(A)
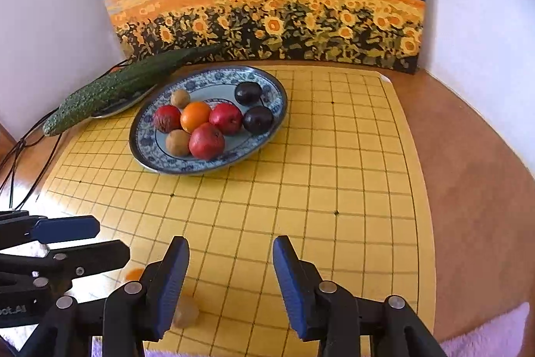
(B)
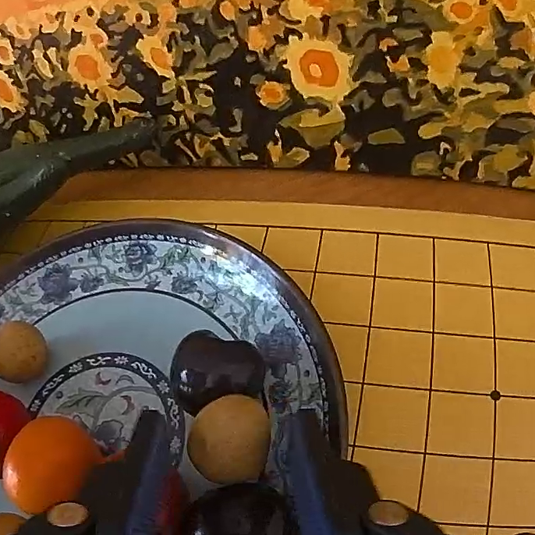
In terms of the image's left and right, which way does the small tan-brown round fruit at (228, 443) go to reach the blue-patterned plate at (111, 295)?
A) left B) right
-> A
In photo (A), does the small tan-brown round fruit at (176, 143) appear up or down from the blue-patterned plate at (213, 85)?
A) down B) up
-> A
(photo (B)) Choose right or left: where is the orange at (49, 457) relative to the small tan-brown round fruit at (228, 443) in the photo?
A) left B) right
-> A
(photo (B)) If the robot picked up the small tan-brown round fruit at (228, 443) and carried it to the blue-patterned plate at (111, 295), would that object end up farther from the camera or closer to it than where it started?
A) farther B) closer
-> A
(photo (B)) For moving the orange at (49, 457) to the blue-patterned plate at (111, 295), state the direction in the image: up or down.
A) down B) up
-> B
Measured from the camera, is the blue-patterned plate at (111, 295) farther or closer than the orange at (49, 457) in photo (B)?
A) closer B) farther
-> B
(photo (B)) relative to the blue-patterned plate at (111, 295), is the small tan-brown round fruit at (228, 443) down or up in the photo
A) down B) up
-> A
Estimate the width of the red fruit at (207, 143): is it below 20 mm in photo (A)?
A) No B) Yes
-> A
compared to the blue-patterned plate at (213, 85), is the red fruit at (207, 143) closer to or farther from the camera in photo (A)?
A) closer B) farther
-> A
